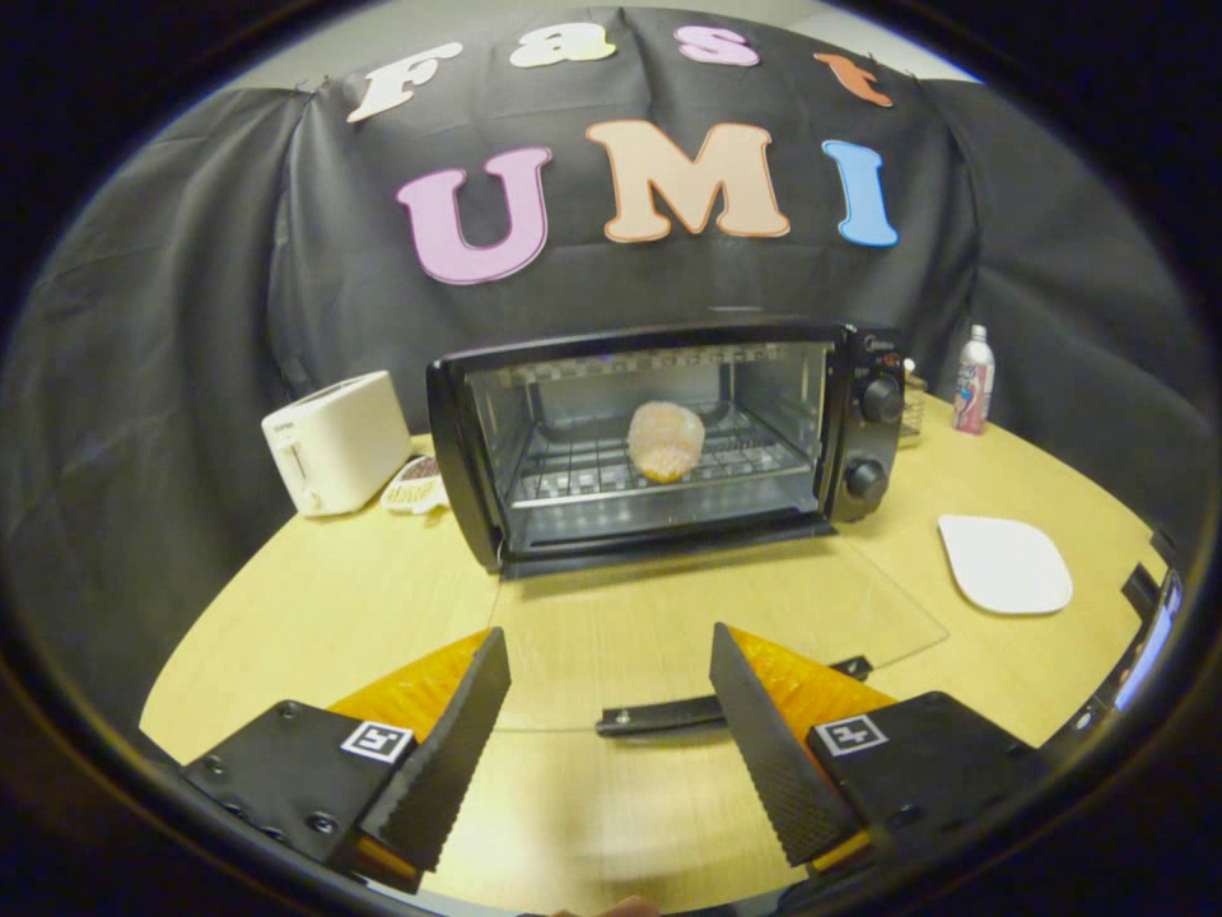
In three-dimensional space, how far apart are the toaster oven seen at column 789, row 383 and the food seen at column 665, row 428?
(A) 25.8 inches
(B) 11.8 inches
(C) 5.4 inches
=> (C) 5.4 inches
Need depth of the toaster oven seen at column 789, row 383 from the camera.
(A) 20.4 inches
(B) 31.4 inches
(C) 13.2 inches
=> (C) 13.2 inches
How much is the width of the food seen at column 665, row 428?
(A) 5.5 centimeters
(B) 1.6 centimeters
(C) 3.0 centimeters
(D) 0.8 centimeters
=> (A) 5.5 centimeters
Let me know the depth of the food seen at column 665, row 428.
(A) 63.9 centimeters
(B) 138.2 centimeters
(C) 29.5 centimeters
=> (C) 29.5 centimeters
